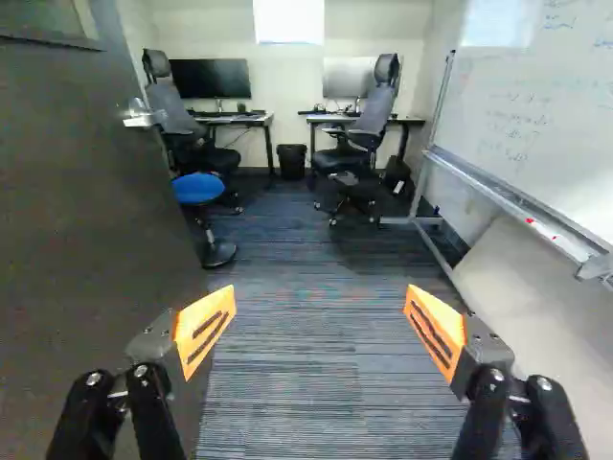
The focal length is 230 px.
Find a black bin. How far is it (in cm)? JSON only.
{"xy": [292, 159], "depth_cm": 285.8}
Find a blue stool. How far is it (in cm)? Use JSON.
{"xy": [198, 188], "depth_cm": 128.4}
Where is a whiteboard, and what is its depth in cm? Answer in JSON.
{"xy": [536, 106], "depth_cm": 81.5}
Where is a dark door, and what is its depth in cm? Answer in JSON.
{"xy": [87, 212], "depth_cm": 44.1}
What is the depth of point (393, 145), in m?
2.926
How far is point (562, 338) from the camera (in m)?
0.814
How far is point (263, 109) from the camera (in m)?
2.758
